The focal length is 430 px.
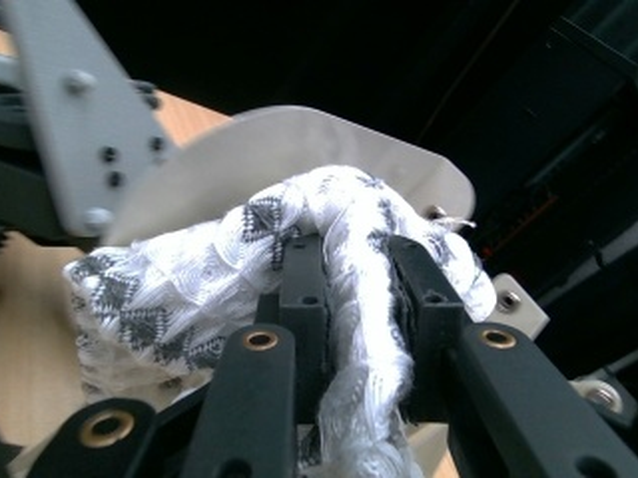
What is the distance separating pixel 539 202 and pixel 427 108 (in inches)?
27.76

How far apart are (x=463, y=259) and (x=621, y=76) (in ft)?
5.340

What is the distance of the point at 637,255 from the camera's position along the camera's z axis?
1610mm

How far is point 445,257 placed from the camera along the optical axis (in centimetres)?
10.8

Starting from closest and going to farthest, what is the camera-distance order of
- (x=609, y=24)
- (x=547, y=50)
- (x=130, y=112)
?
(x=130, y=112) < (x=547, y=50) < (x=609, y=24)

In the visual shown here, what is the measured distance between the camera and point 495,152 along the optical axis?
1.583 meters

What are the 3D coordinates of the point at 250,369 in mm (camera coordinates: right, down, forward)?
(-10, 19, 62)

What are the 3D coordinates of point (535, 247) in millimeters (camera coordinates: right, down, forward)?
(919, 38, 1845)

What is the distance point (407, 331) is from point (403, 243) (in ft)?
0.074

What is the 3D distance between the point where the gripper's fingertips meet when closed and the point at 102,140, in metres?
0.081

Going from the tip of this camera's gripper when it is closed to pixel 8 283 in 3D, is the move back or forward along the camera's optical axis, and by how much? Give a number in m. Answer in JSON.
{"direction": "forward", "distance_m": 0.097}

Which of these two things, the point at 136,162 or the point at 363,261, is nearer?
the point at 363,261

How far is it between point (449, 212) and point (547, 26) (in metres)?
1.662

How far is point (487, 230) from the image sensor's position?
1947mm

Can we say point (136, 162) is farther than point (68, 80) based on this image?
Yes

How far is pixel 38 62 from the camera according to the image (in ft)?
0.343

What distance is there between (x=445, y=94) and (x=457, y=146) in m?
0.210

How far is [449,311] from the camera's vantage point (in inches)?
2.93

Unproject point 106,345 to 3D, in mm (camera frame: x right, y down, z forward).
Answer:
(-50, 25, 101)

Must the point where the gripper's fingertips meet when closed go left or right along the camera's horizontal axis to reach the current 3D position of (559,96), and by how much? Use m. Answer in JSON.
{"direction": "right", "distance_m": 0.799}

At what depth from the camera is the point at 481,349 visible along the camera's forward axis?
2.59 inches

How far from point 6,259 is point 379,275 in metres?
0.216

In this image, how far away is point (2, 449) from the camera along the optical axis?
5.77 inches

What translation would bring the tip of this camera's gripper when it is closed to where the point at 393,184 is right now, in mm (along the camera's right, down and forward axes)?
(25, -32, 75)

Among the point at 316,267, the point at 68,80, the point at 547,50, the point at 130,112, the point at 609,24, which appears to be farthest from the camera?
the point at 609,24

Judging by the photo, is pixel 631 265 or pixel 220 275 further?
pixel 631 265

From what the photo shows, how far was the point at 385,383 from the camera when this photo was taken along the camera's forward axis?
73 millimetres
